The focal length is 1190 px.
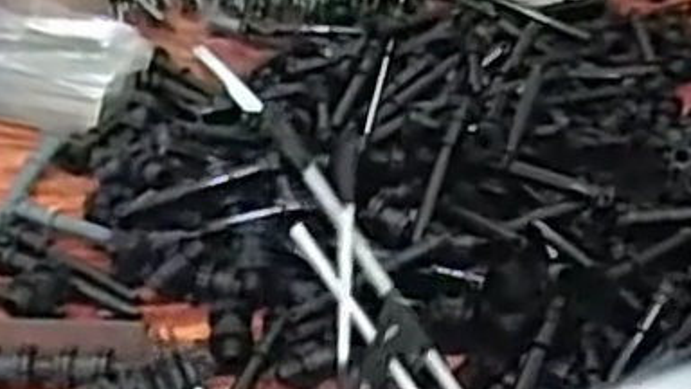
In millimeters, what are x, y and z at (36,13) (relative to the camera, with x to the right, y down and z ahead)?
(-202, -119, 805)

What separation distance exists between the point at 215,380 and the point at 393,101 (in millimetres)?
237

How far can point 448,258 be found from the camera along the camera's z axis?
650mm

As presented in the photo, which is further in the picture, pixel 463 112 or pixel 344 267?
pixel 463 112

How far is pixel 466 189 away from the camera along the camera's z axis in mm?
690

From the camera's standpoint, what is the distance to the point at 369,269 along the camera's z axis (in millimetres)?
332

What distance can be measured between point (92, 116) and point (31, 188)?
0.064 meters

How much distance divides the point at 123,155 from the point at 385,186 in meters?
0.168

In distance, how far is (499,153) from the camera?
681 mm

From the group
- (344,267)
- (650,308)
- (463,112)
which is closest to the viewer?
(344,267)

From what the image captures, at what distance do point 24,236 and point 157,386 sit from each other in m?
0.383

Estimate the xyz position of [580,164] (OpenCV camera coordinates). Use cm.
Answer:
(14.0, -1.8, 70.3)

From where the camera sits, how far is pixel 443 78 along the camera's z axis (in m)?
0.788

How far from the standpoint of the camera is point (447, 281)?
648mm

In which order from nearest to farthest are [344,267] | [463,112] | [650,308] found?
[344,267] → [650,308] → [463,112]

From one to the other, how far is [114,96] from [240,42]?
13.6 centimetres

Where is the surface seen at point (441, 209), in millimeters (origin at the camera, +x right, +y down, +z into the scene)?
(55, 9, 670)

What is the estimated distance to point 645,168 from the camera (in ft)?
2.305

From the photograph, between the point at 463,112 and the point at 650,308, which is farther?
the point at 463,112

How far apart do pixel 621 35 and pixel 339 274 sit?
0.627 metres

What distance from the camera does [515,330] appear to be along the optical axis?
2.063 feet

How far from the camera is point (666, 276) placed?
2.118 ft
